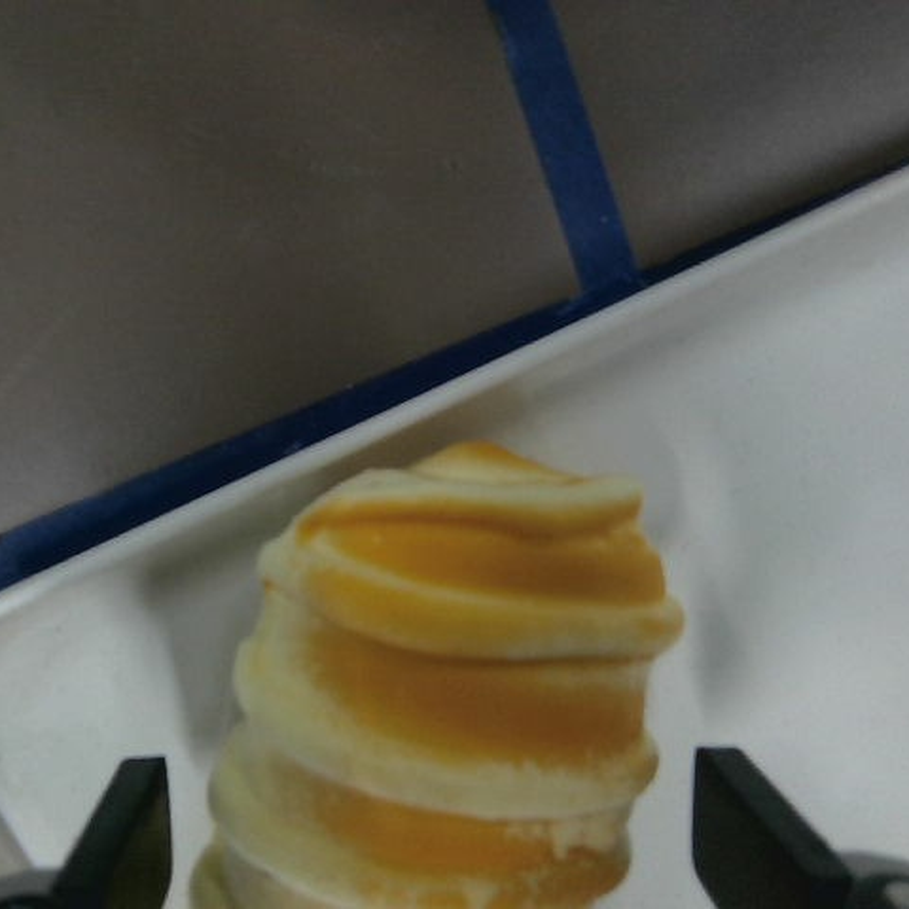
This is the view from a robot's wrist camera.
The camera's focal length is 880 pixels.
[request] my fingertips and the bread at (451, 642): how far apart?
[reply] Something like 5.5 cm.
